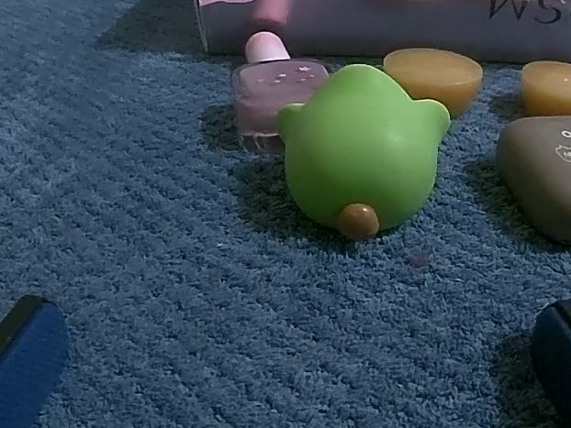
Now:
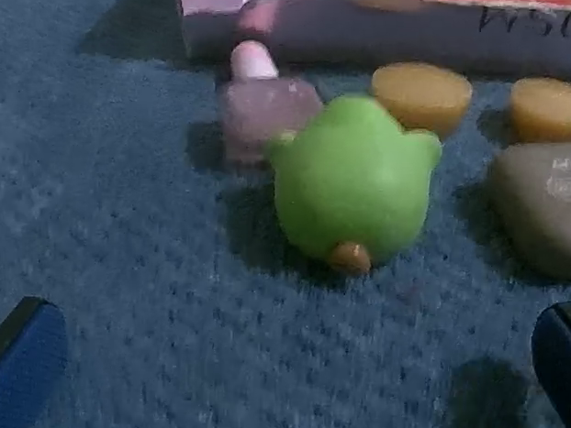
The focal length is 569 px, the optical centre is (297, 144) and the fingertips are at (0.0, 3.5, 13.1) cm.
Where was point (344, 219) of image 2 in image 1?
[352, 180]
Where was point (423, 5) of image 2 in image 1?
out of view
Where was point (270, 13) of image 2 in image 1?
[284, 3]
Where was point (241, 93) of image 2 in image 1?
[254, 73]
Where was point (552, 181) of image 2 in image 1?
[561, 148]
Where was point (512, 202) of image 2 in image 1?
[522, 171]
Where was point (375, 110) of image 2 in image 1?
[383, 78]
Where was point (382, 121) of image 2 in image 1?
[390, 88]
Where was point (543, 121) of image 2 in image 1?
[553, 99]
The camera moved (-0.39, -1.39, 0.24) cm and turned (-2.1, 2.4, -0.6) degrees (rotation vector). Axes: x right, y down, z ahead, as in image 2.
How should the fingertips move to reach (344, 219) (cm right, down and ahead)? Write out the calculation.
Same point in image 1: (352, 180)
Lens distortion: small
Corrected for the turn = (352, 180) rotated by (2.1, -2.4, 0.6) degrees = (328, 159)
Parallax in y = 159 - 219 = -60 px
Pixels from centre = 159 - 144 = 15 px
Depth = (focal length * move down - pixels from centre * move ahead) / parallax = (569 * (-1.39) - 15 * 0.24) / (-60) = (-790.91 - 3.6) / (-60) = -794.51 / (-60) = 13.2 cm
Right of the camera = (x - centre x) * depth / focal length = (344 - 297) * 13.2 / 569 = 1.1 cm
Down from the camera = (y - centre y) * depth / focal length = (219 - 144) * 13.2 / 569 = 1.7 cm
Offset = (right, down, depth) - fingertips = (1.1, 1.7, 13.2) - (0.0, 3.5, 13.1) = (1.1, -1.8, 0.1) cm
Between the fingers? maybe
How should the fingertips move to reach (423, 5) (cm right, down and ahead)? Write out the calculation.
Same point in image 1: out of view, so can't triangulate
Estimated depth: about 22.4 cm
Right of the camera: about 5.2 cm
Down from the camera: about -5.7 cm
Offset = (right, down, depth) - fingertips = (5.2, -5.7, 22.4) - (0.0, 3.5, 13.1) = (5.2, -9.2, 9.3) cm
Between the fingers? no
